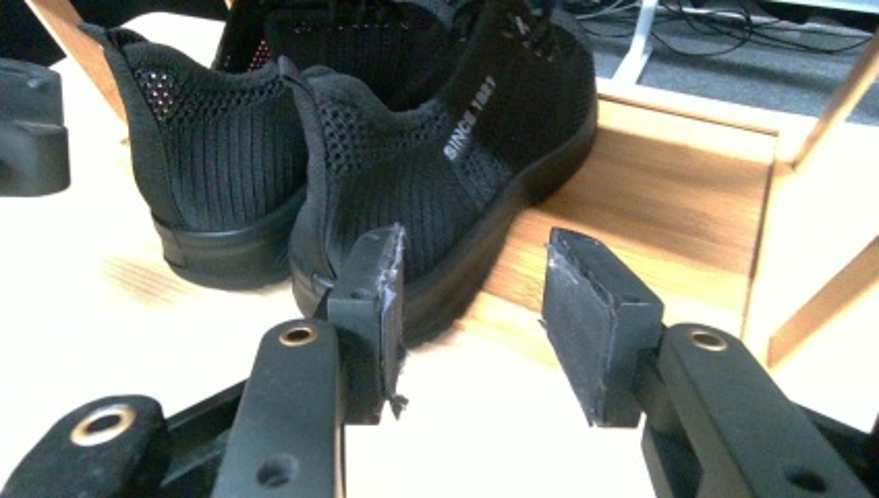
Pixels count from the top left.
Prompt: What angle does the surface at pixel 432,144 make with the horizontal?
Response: 69°.

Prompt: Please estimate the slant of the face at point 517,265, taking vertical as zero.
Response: 90°.

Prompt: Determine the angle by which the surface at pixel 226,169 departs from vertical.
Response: 24°.

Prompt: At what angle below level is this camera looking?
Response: 52°.

